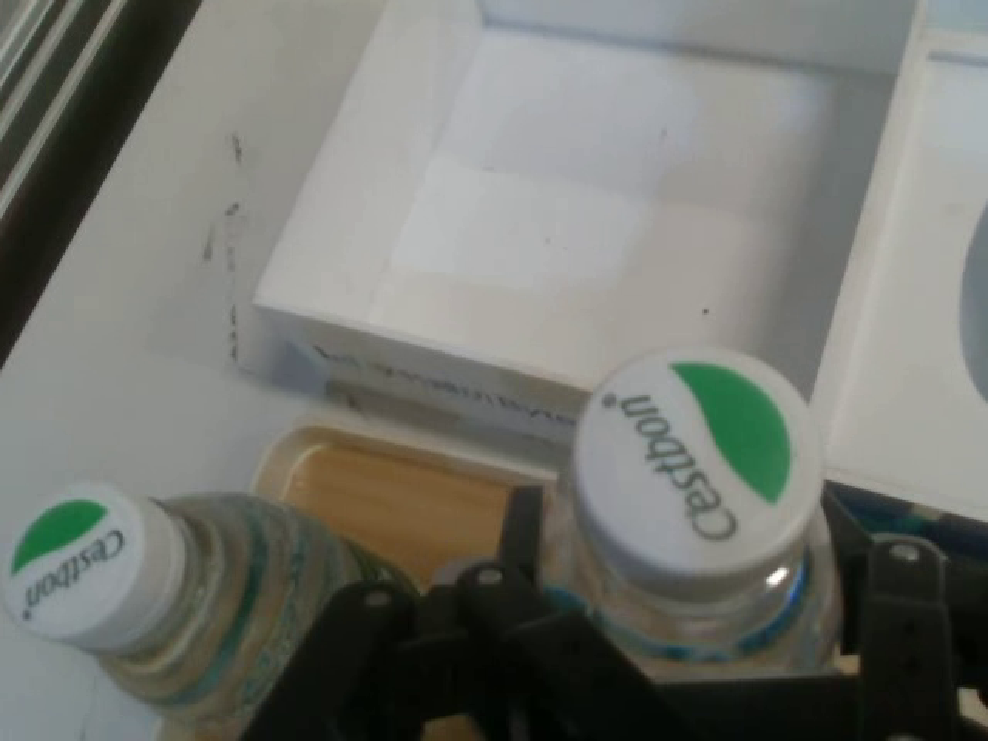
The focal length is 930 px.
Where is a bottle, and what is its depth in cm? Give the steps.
Location: (193, 595)
Edge pixels: (136, 696), (256, 498)
Span in the image = √((256 - 136)² + (696 - 498)²) = 232 px
True span ≈ 5.3 cm
Distance = focal length × true span / span in the image = 930 × 5.3 / 232 = 21.2 cm
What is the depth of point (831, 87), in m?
0.404
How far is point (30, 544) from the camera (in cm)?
18.8
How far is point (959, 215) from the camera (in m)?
0.295
